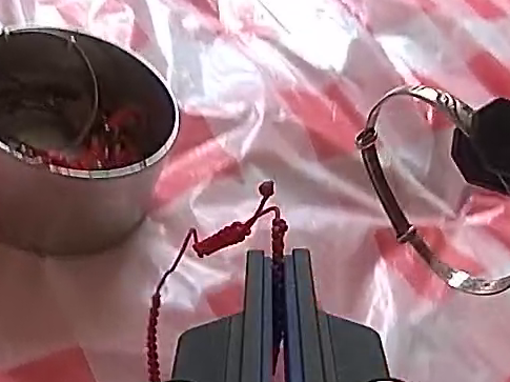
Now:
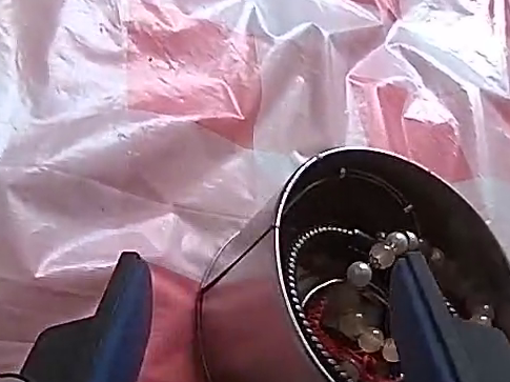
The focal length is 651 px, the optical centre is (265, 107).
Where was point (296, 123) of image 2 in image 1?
out of view
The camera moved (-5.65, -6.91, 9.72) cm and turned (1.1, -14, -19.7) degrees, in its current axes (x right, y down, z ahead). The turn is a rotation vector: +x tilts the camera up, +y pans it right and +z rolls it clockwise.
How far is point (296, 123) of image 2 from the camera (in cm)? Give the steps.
Same point in image 1: out of view, so can't triangulate
Estimated depth ≈ 26.3 cm
